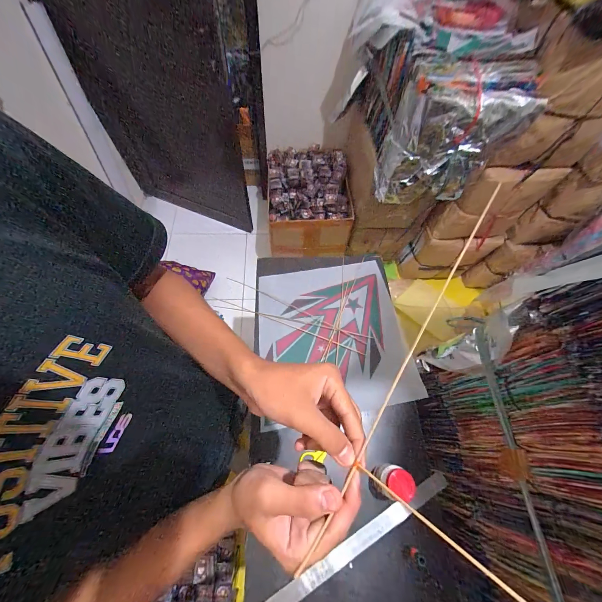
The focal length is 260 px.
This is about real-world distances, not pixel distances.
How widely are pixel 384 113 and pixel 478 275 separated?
3.660 feet

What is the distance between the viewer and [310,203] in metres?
1.35

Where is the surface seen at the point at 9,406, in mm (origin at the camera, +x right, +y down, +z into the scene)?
(-170, 61, 151)

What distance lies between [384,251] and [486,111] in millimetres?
901

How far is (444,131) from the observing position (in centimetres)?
80.0

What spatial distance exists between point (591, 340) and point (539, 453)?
0.23 m

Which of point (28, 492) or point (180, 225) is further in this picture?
point (180, 225)

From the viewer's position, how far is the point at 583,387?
0.36m

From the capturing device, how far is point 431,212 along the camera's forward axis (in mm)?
1232

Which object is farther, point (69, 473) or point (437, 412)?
point (437, 412)

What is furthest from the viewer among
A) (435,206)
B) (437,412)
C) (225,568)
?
(435,206)

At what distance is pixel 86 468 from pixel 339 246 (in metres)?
1.34

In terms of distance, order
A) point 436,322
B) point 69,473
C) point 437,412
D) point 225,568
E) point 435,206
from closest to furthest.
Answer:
point 69,473, point 437,412, point 225,568, point 435,206, point 436,322

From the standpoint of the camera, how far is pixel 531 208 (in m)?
1.21

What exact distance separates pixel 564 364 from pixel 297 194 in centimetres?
125.0

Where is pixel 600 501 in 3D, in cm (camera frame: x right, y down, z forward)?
(40.3, 27.0, 34.9)

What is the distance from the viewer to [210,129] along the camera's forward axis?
53.63 inches

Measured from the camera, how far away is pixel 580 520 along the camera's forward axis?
375 millimetres

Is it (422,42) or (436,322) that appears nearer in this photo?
(422,42)

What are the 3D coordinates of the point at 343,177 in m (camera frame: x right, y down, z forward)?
(0.214, -0.630, 1.315)

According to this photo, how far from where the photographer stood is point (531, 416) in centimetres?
45.6

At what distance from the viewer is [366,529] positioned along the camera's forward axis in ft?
1.70

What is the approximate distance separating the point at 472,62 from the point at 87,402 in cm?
115.9
